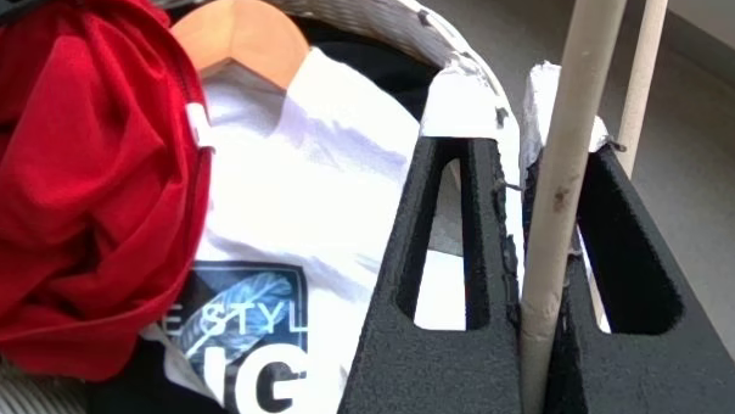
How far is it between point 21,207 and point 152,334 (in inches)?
4.62

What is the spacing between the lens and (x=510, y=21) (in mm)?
820

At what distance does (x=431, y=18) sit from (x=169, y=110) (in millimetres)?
159

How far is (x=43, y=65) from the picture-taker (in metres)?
0.41

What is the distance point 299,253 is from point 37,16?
0.604 feet

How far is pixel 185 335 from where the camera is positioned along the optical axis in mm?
455

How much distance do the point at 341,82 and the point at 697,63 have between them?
46.8cm

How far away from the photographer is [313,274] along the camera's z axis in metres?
0.45

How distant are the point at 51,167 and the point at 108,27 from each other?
3.25 inches

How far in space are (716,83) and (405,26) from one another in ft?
1.42

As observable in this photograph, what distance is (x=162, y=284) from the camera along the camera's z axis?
44.2 cm

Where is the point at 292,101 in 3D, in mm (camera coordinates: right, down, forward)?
(-43, -63, 475)

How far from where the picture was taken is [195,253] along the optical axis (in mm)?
446

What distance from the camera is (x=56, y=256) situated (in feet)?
1.40

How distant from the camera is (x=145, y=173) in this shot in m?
0.42

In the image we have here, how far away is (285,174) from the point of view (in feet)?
1.56

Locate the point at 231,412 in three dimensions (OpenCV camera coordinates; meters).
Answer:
(-0.071, 0.108, 0.447)

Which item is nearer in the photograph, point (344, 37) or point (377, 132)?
point (377, 132)

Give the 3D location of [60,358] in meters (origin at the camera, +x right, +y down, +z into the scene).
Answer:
(-0.166, 0.081, 0.462)
